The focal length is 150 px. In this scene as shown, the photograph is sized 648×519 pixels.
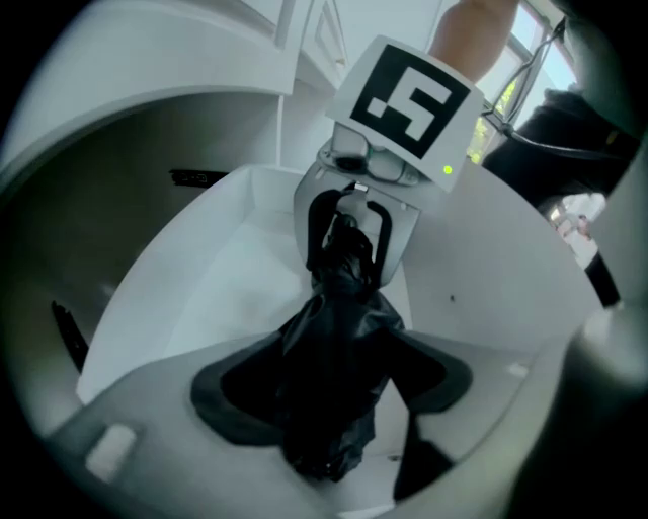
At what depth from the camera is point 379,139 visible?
7.5 cm

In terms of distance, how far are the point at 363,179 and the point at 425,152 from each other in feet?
0.175

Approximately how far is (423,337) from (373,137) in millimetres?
132

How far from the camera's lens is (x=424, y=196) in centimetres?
10.6

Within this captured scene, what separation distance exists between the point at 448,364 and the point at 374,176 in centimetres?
13.1

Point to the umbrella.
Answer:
(334, 356)

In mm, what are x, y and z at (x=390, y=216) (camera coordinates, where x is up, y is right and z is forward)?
(37, 52, 125)

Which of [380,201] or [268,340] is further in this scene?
[380,201]

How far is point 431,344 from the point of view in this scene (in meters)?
0.078

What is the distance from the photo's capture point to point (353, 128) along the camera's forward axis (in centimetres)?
7.6

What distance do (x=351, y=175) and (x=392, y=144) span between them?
47 mm

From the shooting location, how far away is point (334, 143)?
8.5cm

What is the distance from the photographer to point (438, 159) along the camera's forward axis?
0.070m

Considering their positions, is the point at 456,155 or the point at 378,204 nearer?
the point at 456,155

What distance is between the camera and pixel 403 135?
0.228 ft

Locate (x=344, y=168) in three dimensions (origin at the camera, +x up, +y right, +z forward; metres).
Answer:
(0.073, 0.012, 0.112)

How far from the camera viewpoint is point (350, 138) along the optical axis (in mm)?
81
